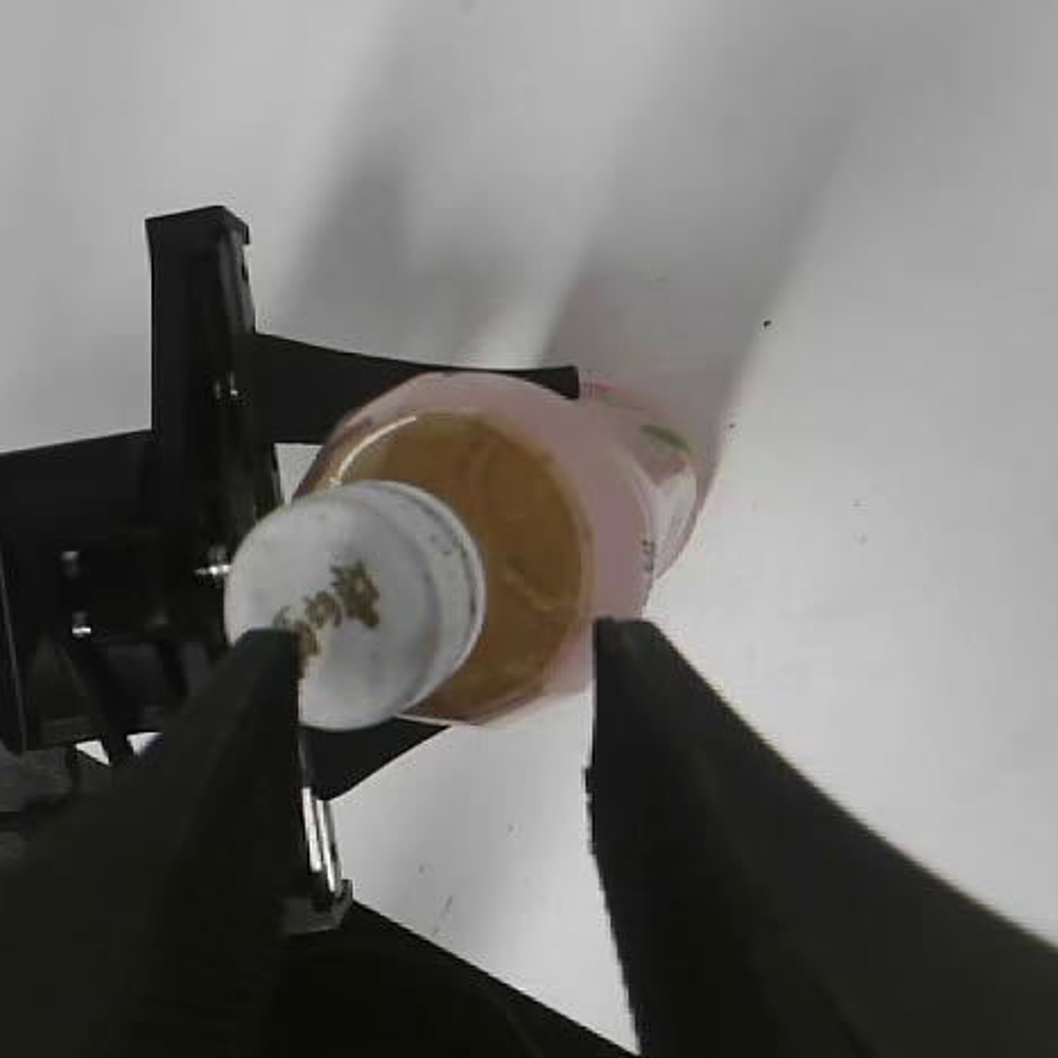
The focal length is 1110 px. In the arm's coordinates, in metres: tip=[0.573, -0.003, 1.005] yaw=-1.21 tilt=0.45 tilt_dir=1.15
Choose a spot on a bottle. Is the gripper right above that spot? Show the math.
Bottle: at (539, 514)
Where the gripper would land: (544, 606)
Gap right in the image: about -0.002 m
Gap up in the image: about 0.014 m
Image right, in the arm's axes = (cos(yaw), sin(yaw)) = (cos(-1.21), sin(-1.21)) = (0.353, -0.936)
Image up, in the arm's axes = (-sin(yaw), cos(yaw)) = (0.936, 0.353)
Move = gap right * image right + gap up * image up = -0.002 * (0.353, -0.936) + 0.014 * (0.936, 0.353) = (0.012, 0.007) m
Goal = tip + move = (0.573, -0.003) + (0.012, 0.007) = (0.585, 0.004) m
Distance to move = sqrt(0.012^2 + 0.007^2) = 0.014 m
Lined up (within 0.02 m)? 0.014 < 0.02, so yes
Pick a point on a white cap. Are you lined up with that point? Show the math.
White cap: at (369, 566)
Where the gripper would land: (544, 606)
Gap right in the image: about -0.013 m
Gap up in the image: about 0.013 m
Image right, in the arm's axes = (cos(yaw), sin(yaw)) = (cos(-1.21), sin(-1.21)) = (0.353, -0.936)
Image up, in the arm's axes = (-sin(yaw), cos(yaw)) = (0.936, 0.353)
Move = gap right * image right + gap up * image up = -0.013 * (0.353, -0.936) + 0.013 * (0.936, 0.353) = (0.008, 0.017) m
Goal = tip + move = (0.573, -0.003) + (0.008, 0.017) = (0.581, 0.014) m
Distance to move = sqrt(0.008^2 + 0.017^2) = 0.019 m
Lined up (within 0.02 m)? 0.019 < 0.02, so yes
